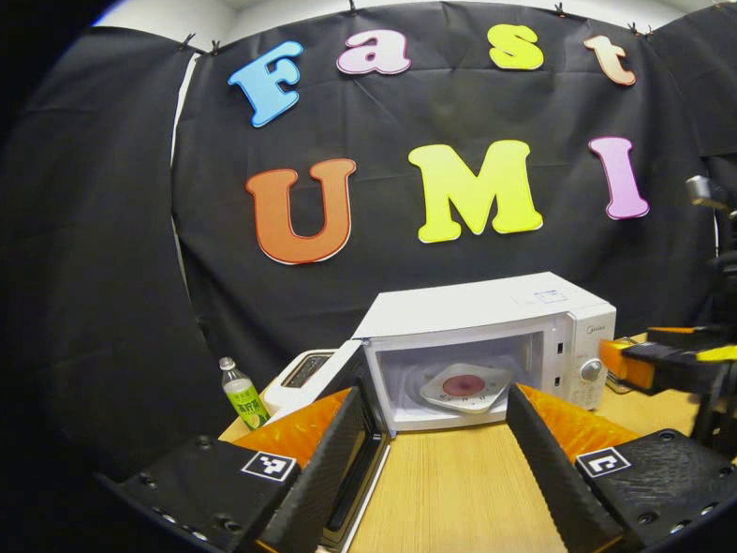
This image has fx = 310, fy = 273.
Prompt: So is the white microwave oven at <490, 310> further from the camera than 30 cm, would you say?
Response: Yes

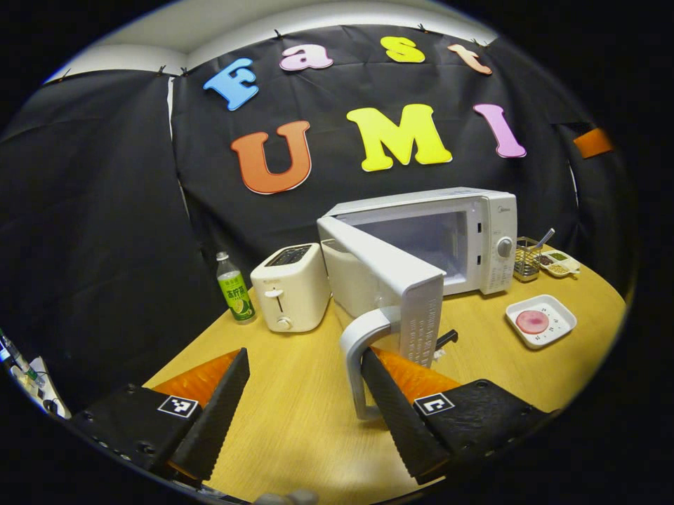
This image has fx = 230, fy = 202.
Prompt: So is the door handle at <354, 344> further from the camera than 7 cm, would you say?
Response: Yes

